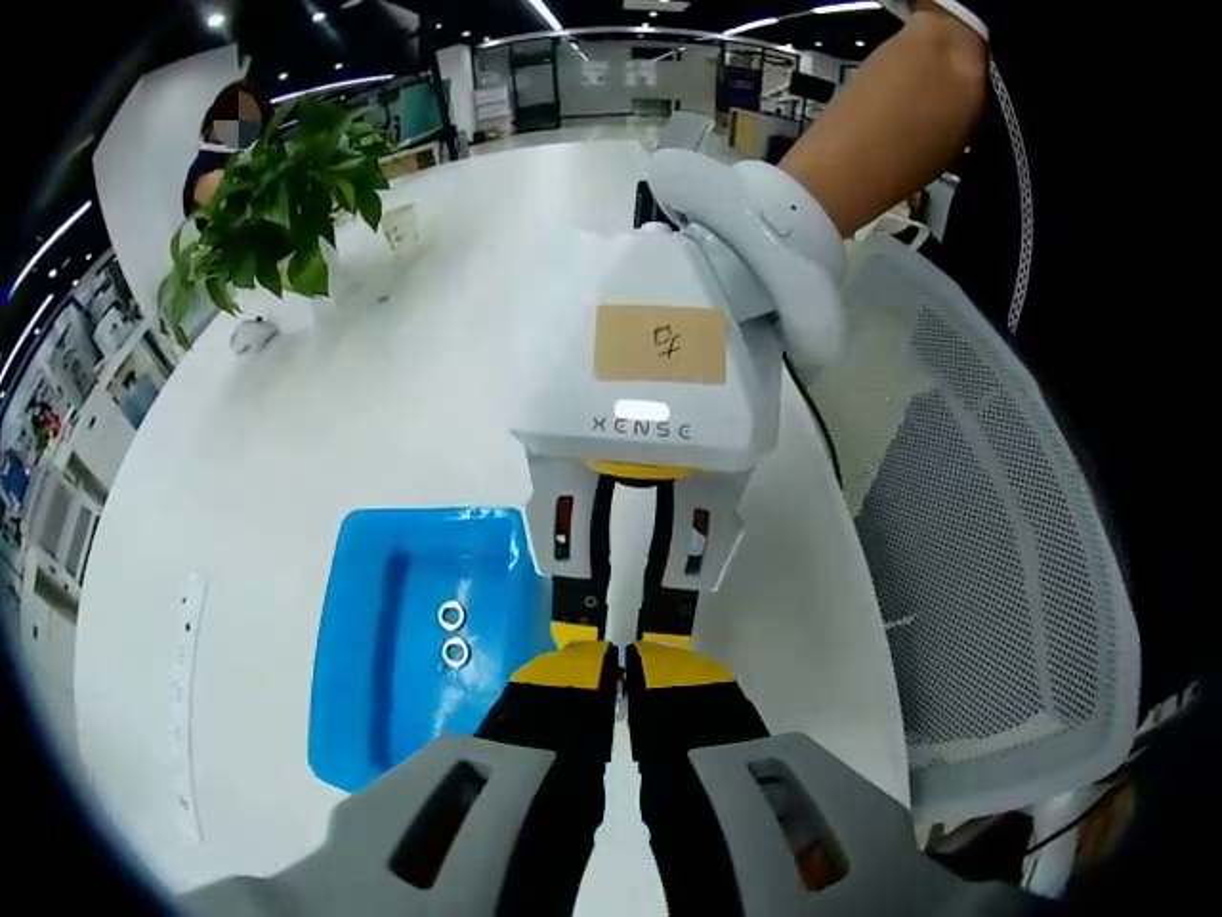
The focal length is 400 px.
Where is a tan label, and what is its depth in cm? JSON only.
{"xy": [642, 342], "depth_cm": 7.6}
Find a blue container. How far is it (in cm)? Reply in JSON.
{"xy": [388, 696], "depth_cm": 18.8}
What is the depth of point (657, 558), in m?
0.16
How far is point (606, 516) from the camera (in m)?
0.16
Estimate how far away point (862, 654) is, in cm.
20.2
